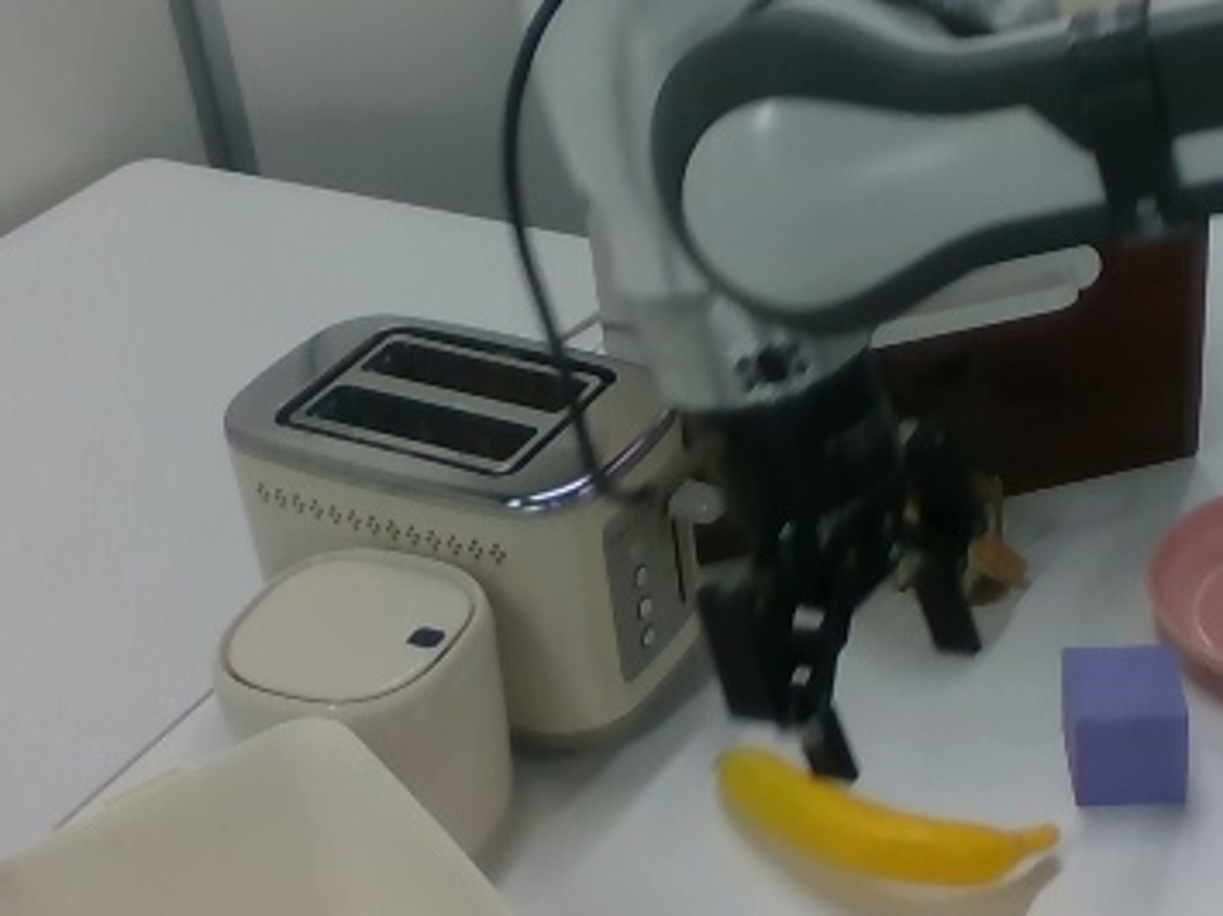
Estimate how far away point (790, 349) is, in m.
0.750
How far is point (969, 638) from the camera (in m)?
0.880
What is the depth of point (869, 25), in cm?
61.8
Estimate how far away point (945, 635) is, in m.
0.889
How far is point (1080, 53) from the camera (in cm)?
57.9
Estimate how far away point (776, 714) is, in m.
0.789
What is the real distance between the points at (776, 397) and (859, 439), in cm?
3.6
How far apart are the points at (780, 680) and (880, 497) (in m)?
0.089
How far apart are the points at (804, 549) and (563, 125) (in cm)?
18.5
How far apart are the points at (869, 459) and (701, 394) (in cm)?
7.0
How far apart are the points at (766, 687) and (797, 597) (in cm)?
3.8
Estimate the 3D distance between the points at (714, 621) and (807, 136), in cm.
24.7
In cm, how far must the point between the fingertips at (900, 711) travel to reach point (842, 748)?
5.3
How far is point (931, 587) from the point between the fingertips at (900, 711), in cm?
5.4
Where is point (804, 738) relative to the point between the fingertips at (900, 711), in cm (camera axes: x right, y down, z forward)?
-4.1, 0.5, -4.3
